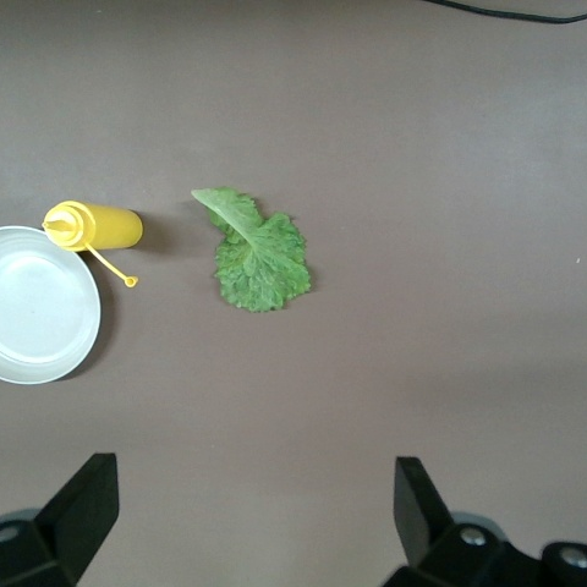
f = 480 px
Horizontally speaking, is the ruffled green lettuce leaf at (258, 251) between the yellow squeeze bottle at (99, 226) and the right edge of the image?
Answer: yes
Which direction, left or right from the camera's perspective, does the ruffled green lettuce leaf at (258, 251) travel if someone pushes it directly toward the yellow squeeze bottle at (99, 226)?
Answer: left
